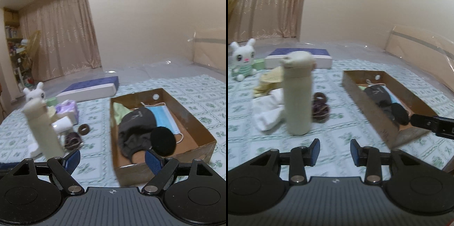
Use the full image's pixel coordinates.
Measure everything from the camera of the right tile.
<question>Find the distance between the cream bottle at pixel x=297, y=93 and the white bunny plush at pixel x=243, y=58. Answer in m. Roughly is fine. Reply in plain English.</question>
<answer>Straight-line distance, the cream bottle at pixel x=297, y=93 to the white bunny plush at pixel x=243, y=58: 0.42 m.</answer>
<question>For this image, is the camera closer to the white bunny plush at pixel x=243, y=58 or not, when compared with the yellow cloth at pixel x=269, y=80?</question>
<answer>No</answer>
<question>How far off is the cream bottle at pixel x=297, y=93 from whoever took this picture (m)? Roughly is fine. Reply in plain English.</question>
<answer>The distance from the camera to the cream bottle at pixel x=297, y=93 is 0.23 m.</answer>
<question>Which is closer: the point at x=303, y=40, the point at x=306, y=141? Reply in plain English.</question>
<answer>Of the point at x=303, y=40 and the point at x=306, y=141, nearest the camera position is the point at x=306, y=141.</answer>
